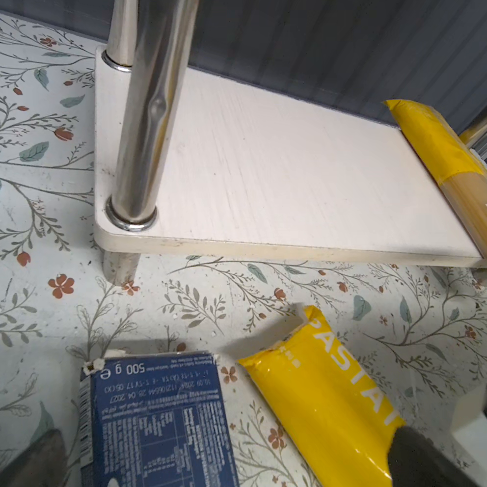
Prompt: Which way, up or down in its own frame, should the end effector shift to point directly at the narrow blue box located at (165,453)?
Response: It's down.

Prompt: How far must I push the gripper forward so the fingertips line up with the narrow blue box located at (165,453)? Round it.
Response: 4 centimetres or so.

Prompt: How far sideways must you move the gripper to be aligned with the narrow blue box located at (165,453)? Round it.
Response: About 3 centimetres left.

